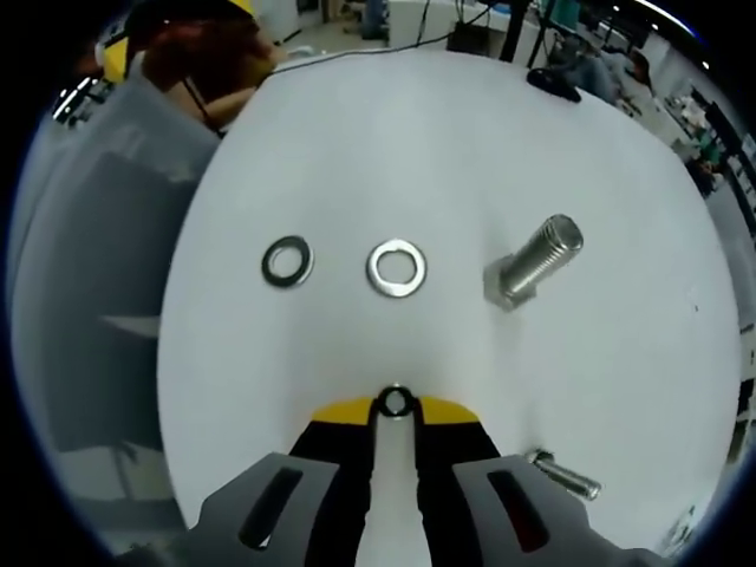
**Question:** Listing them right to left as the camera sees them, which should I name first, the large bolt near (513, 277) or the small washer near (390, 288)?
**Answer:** The large bolt

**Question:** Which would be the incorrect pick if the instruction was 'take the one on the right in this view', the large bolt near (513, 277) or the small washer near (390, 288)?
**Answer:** The small washer

